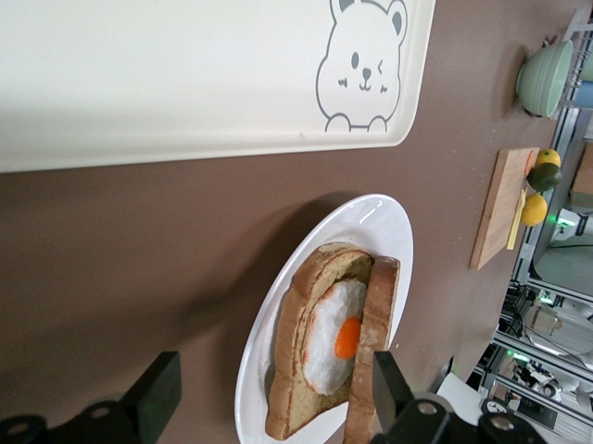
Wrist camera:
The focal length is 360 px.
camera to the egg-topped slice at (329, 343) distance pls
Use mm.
260 millimetres

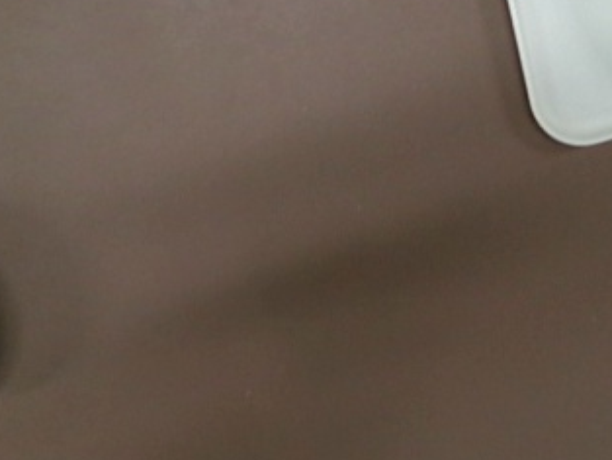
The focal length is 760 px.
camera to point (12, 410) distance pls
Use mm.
507 millimetres

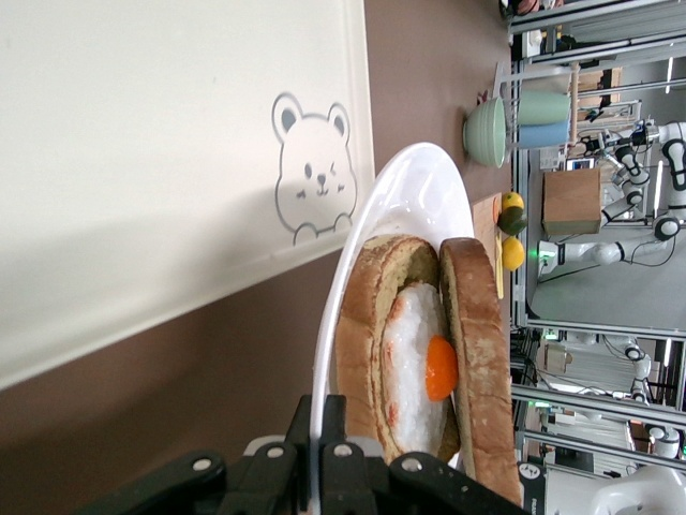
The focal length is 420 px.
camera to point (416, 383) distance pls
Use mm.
192 millimetres

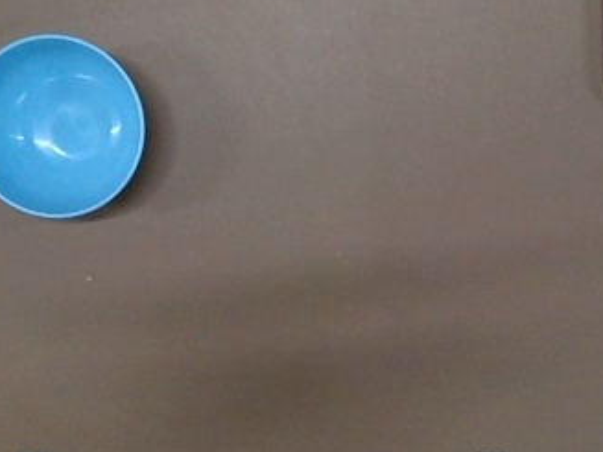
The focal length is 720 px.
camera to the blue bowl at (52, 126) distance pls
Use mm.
562 millimetres

